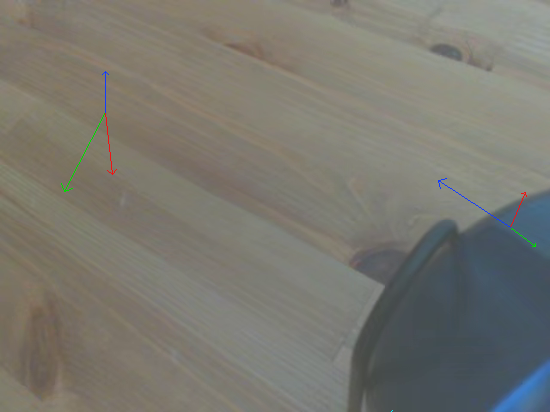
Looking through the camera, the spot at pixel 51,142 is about 0.34m away.
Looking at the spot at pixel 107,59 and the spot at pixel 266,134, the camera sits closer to the spot at pixel 266,134.
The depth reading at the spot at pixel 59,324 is 0.29m.
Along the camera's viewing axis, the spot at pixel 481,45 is 0.31m out.
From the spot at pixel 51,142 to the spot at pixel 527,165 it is 0.28m.
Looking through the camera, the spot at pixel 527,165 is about 0.28m away.
